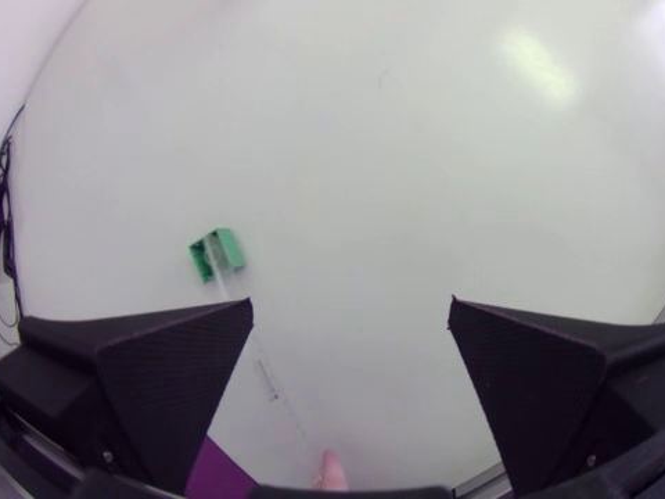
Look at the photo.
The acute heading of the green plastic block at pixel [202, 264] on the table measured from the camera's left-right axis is 70°.
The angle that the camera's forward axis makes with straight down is 14°.
